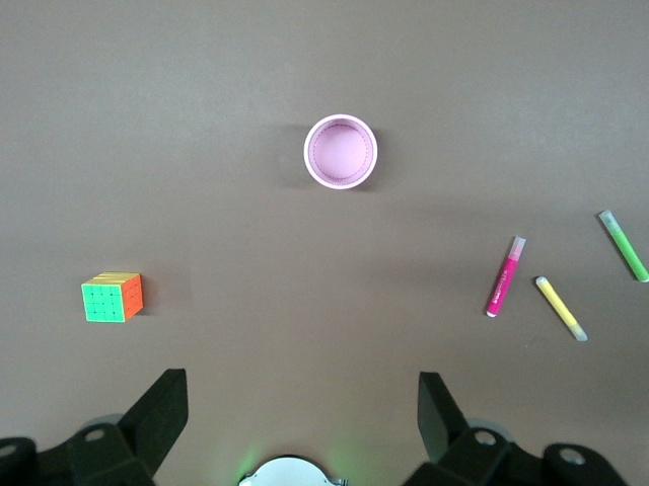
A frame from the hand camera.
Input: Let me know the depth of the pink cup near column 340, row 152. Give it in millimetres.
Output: 572mm
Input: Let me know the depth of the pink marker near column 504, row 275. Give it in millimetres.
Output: 607mm
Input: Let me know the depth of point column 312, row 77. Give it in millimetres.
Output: 554mm
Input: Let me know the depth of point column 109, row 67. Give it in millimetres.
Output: 558mm
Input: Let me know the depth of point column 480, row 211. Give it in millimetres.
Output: 592mm
